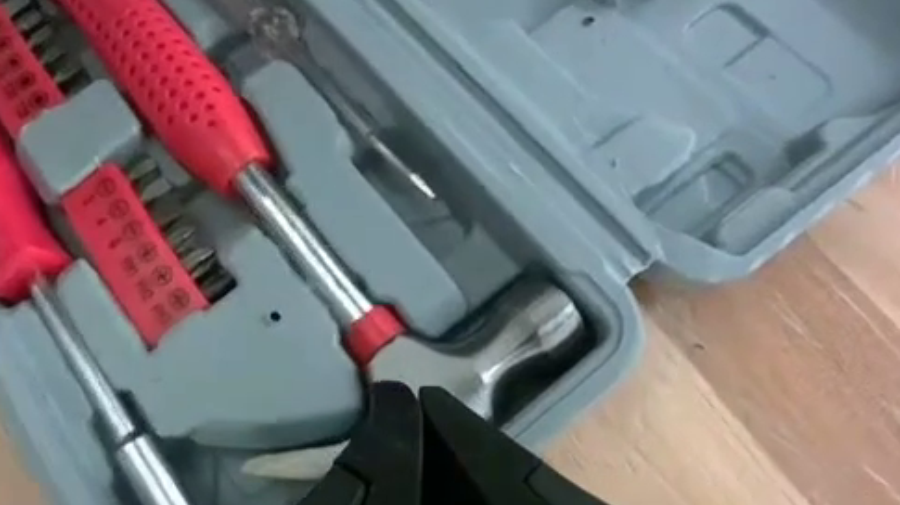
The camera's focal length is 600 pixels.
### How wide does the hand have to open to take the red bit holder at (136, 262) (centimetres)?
About 1.7 centimetres, judging by the image.

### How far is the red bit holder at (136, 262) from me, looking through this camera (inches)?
I'd estimate 5.5 inches.

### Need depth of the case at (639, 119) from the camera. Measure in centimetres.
Roughly 14.7 centimetres from the viewpoint.

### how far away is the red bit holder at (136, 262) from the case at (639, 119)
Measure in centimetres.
12.6 centimetres

